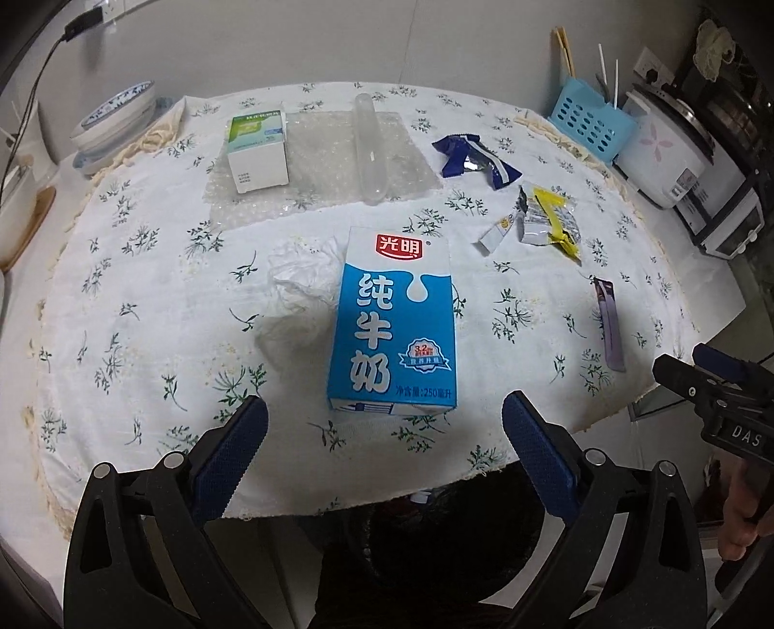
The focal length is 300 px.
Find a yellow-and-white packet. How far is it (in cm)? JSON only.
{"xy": [552, 223], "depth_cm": 25.1}
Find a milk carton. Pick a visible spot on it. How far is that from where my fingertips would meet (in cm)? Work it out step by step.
Where the fingertips would meet: pixel (383, 396), depth ≈ 13.1 cm
Milk carton: pixel (394, 324), depth ≈ 15.8 cm
Forward = object depth - fingertip depth = 15.8 - 13.1 = 2.7 cm
Right of the fingertips ≈ 0.6 cm
Down from the fingertips ≈ -3.1 cm
Straight-line distance = sqrt(forward^2 + right^2 + down^2) = sqrt(2.7^2 + 0.6^2 + (-3.1)^2) = 4.2 cm
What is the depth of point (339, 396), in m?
0.14
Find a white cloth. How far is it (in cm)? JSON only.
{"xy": [145, 300], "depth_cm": 18.2}
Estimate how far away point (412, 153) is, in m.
0.30
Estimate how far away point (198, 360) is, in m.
0.17
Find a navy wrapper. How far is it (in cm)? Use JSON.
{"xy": [473, 156], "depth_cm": 29.3}
